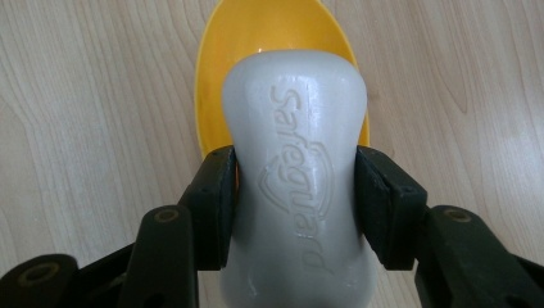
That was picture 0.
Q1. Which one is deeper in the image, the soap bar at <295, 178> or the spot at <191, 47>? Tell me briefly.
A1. The spot at <191, 47> is more distant.

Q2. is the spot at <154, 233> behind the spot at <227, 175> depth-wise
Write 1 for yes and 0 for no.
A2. 0

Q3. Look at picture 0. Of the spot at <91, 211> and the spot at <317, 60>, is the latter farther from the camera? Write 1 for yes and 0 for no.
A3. 0

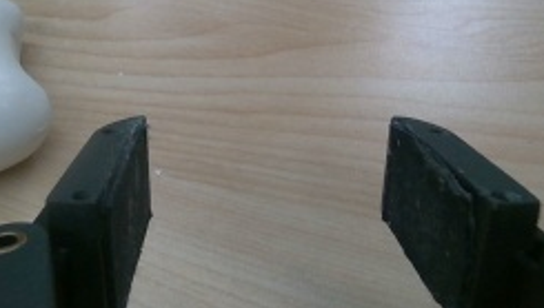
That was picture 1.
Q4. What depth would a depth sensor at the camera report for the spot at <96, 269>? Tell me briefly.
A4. Around 6.8cm.

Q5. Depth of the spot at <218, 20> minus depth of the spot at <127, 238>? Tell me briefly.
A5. 12.9cm behind.

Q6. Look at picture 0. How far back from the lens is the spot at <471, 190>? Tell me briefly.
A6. That's 18.8cm.

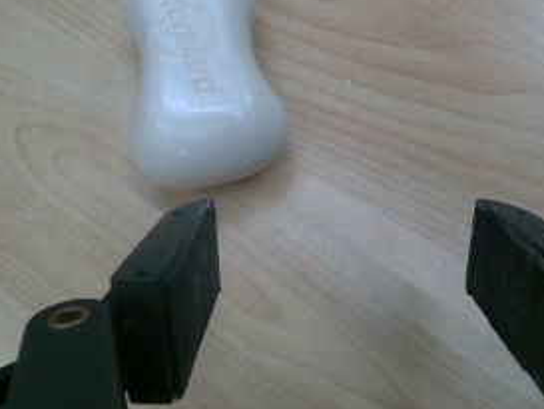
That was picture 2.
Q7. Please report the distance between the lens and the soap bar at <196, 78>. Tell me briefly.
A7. It's 13.9cm away.

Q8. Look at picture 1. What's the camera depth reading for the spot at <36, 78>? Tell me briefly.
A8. That's 18.8cm.

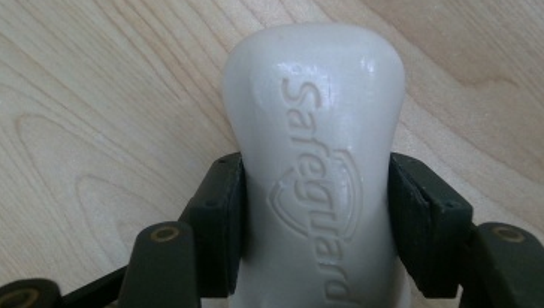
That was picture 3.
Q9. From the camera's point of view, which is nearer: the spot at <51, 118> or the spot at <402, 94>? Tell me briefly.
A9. The spot at <402, 94> is the nearer one.

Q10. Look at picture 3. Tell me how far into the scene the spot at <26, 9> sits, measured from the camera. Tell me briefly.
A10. Maybe 11.6cm.

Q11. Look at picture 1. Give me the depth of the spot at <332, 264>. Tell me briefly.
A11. Around 13.4cm.

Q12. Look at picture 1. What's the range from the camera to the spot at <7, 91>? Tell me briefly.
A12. Looks like 14.6cm.

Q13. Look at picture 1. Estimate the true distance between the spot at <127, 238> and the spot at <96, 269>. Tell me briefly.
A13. roughly 1.1cm

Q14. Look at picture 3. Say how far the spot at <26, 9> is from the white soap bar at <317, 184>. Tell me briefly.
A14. Best guess: 11.7cm.

